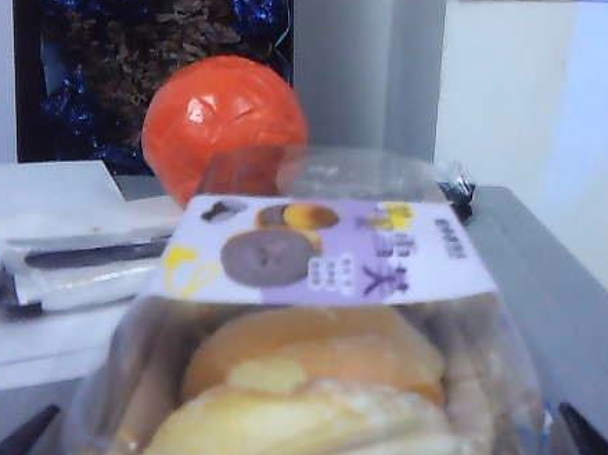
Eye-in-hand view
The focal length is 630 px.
Camera view: the orange ball at (223, 103) left or right of the gripper?
Answer:
Left.
Given the gripper's current pointing direction, how far ahead of the fingertips is the orange ball at (223, 103), in cm? Round it. Write numbers in words.
Answer:
Nineteen centimetres.
